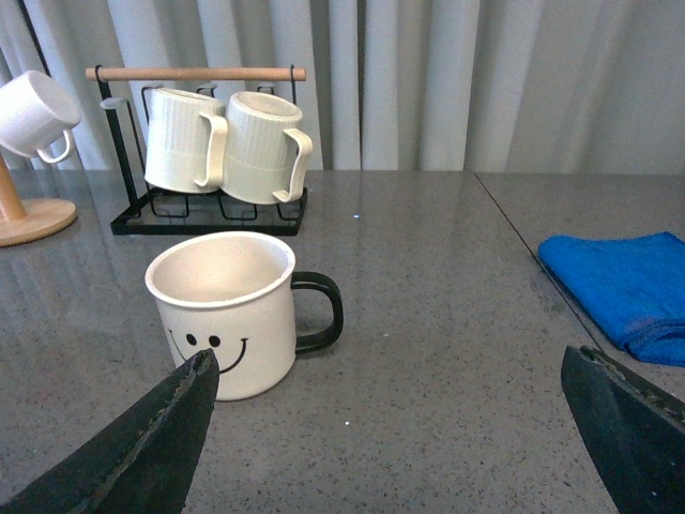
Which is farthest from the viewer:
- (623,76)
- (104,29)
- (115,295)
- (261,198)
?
(623,76)

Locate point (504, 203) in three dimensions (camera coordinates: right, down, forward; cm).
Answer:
(22.7, -8.2, 59.7)

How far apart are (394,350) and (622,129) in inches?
25.75

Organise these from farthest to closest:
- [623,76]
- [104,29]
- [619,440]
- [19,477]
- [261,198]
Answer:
[623,76] > [104,29] > [261,198] > [19,477] > [619,440]

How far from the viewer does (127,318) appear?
0.368 metres

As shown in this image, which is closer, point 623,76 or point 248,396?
point 248,396

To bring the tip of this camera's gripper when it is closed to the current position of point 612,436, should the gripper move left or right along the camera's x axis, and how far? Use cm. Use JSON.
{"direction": "right", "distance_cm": 4.5}

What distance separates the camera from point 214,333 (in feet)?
0.823

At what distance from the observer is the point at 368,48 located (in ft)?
2.091

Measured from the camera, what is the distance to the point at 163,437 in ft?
0.245

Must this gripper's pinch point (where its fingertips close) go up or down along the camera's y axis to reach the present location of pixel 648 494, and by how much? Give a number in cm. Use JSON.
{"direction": "down", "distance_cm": 1.9}

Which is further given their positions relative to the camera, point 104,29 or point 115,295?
point 104,29

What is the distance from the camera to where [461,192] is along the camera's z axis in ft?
2.076

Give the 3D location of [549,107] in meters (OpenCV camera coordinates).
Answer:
(0.344, -0.257, 0.704)

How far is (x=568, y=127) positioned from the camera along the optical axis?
72.4cm

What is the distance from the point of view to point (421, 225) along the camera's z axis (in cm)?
53.4

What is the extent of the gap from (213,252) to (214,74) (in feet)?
0.859

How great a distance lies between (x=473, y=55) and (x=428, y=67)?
0.226 feet

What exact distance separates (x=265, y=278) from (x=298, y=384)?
82mm

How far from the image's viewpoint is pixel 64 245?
0.489 m

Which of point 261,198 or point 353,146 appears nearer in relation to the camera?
point 261,198

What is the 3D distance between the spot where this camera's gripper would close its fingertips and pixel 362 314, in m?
0.275

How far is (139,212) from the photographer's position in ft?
1.796

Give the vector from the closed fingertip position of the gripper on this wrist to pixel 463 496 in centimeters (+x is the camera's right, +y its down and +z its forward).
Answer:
(5.9, 10.6, 13.2)

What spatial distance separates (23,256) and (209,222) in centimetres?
20.2

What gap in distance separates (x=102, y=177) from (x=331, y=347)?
22.13 inches

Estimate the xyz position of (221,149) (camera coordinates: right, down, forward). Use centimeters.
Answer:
(-12.5, -11.6, 43.6)
